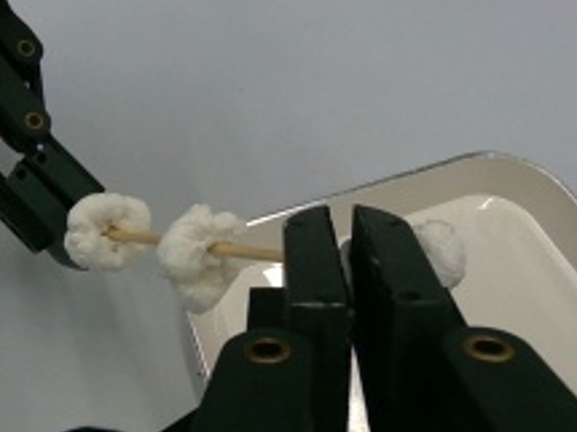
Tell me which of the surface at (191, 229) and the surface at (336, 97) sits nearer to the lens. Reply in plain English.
Between the surface at (191, 229) and the surface at (336, 97), the one closer to the camera is the surface at (191, 229).
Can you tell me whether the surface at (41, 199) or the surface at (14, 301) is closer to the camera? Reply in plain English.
Between the surface at (41, 199) and the surface at (14, 301), the one closer to the camera is the surface at (41, 199).
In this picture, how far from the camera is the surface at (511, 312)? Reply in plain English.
From the lens, the surface at (511, 312) is about 20.8 cm away.
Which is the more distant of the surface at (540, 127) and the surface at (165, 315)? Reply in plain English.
Of the two, the surface at (540, 127) and the surface at (165, 315), the farther is the surface at (540, 127).
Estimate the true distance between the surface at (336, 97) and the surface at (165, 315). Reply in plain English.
The surface at (336, 97) and the surface at (165, 315) are 13.4 cm apart.
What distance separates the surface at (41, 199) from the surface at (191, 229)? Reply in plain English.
The surface at (191, 229) lies at a distance from the surface at (41, 199) of about 6.0 cm.
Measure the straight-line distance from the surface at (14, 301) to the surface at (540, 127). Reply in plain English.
Going straight from the surface at (14, 301) to the surface at (540, 127) covers 23.4 cm.
